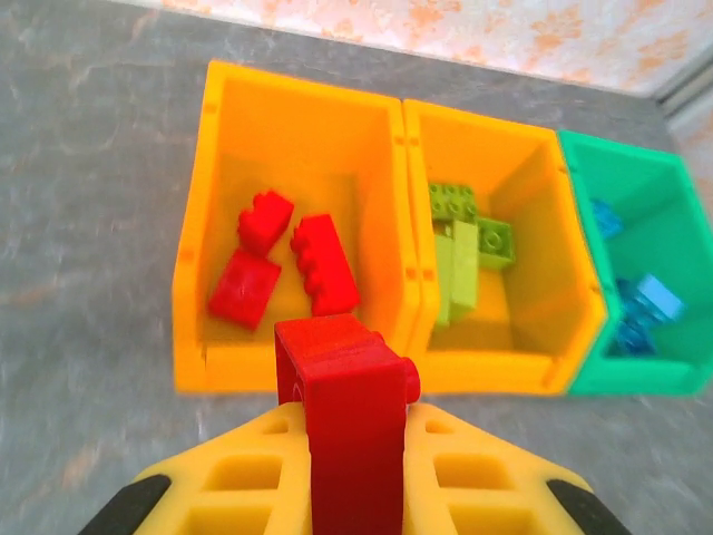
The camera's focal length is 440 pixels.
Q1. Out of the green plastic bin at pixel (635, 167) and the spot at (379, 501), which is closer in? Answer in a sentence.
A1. It's the spot at (379, 501).

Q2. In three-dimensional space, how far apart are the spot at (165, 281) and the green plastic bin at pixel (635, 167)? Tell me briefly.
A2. Around 359 millimeters, point to point.

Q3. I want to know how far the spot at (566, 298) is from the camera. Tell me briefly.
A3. 280 millimeters from the camera.

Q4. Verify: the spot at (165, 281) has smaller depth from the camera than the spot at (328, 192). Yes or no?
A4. yes

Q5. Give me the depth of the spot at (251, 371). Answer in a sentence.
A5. It's 231 millimeters away.

